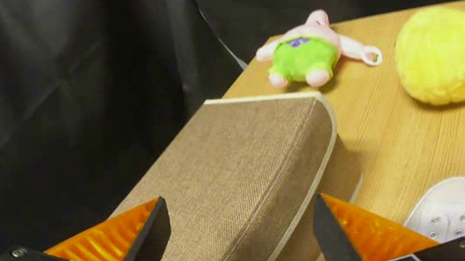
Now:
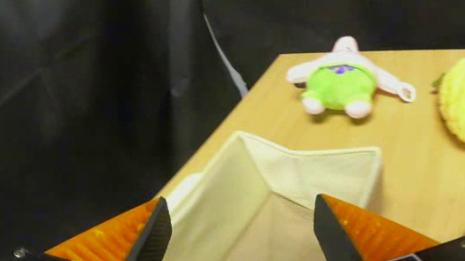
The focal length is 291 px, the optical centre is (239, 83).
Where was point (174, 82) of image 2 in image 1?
[183, 77]
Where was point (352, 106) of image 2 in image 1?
[310, 76]
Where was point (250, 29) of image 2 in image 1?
[244, 18]
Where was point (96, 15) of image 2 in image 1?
[101, 28]
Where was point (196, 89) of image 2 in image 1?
[202, 81]
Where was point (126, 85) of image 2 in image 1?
[138, 85]
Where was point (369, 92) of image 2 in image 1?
[328, 60]
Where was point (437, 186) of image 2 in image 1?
[394, 146]
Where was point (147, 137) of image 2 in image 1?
[165, 130]
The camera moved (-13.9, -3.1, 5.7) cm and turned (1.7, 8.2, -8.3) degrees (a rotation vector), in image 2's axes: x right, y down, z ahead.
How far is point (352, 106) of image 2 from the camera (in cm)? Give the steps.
Same point in image 1: (310, 76)
Lens distortion: too large to triangulate
Depth by eye: about 46.4 cm
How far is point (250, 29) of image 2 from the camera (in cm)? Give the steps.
Same point in image 1: (244, 18)
Lens distortion: too large to triangulate
Depth by eye: about 104.6 cm
